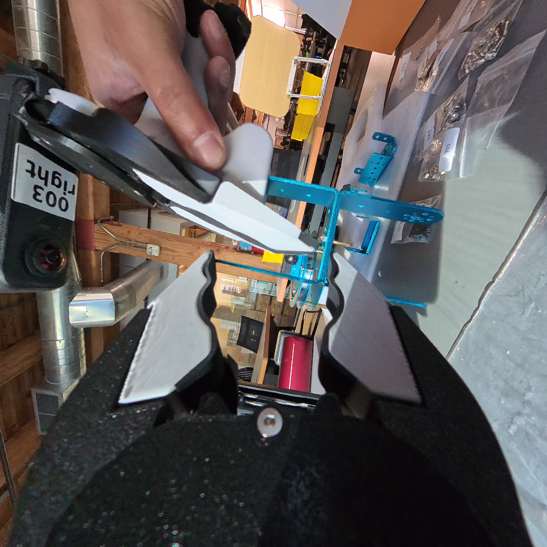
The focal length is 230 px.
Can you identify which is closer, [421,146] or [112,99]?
[112,99]

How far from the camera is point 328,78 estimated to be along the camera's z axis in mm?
967

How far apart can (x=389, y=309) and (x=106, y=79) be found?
0.184m

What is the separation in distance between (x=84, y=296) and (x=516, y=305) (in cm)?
317.7

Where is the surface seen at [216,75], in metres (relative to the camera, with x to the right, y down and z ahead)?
(-0.033, -0.116, 0.134)

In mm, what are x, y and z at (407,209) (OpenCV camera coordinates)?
(78, -37, 134)

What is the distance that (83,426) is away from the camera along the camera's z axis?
5.4 cm

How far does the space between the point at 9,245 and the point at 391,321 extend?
0.179 metres

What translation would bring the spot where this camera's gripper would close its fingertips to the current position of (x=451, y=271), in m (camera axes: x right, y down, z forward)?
(0.126, 0.013, 0.011)

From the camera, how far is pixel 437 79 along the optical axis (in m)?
0.213

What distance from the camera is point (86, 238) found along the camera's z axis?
8.336ft

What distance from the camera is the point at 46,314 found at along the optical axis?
231.0 cm

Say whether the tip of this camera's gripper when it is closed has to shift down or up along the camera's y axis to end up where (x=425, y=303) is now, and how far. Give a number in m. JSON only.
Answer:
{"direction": "down", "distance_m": 0.038}

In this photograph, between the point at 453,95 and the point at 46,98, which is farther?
the point at 453,95

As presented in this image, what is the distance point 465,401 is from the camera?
6.0 centimetres

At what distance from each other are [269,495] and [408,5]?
0.477 m

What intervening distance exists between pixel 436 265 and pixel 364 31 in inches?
14.57

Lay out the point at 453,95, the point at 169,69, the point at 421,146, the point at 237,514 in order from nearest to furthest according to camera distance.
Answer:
1. the point at 237,514
2. the point at 169,69
3. the point at 453,95
4. the point at 421,146

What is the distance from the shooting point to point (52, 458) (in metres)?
0.049

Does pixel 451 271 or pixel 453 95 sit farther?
pixel 453 95

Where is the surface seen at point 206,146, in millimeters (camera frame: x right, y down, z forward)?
(-33, -63, 114)

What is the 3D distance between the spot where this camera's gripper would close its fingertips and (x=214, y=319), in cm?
474.8

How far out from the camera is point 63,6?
6.318ft

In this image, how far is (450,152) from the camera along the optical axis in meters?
0.176

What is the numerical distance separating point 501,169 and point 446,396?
15.7cm

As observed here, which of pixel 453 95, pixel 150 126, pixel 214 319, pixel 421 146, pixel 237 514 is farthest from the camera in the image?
pixel 214 319

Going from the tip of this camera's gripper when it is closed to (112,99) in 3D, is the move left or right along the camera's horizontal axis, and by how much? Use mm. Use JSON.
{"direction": "left", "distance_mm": 94}
